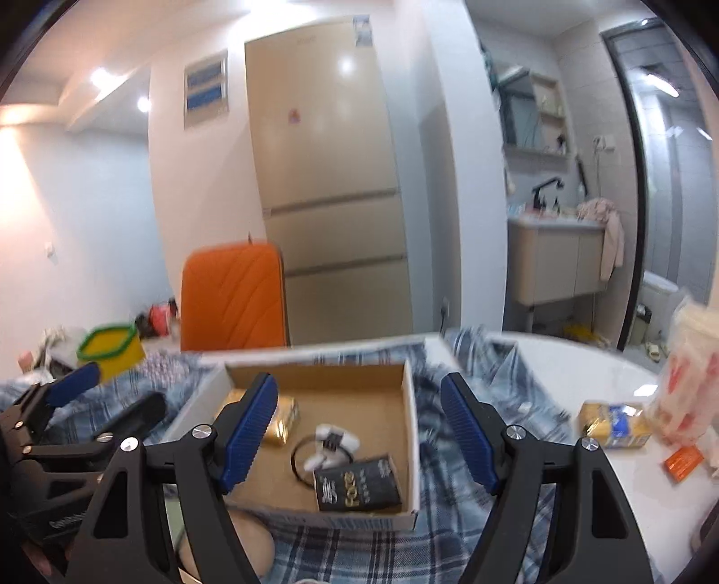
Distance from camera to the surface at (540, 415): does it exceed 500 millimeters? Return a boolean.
False
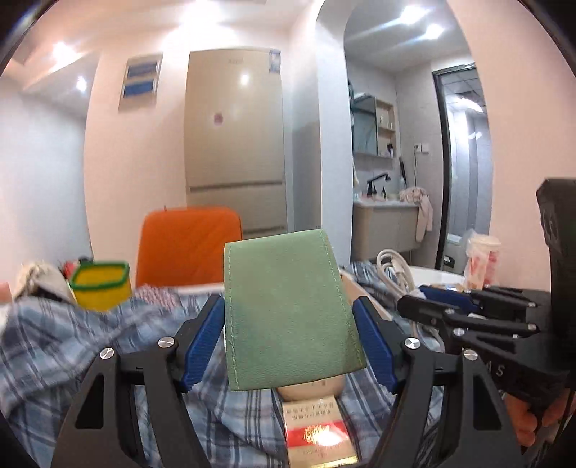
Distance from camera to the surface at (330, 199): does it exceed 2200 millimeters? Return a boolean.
False
